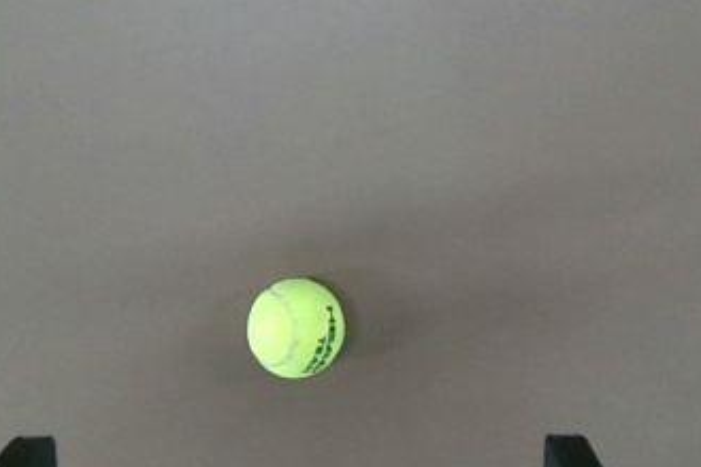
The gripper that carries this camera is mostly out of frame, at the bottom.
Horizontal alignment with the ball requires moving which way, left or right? left
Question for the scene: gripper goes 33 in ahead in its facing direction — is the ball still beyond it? no
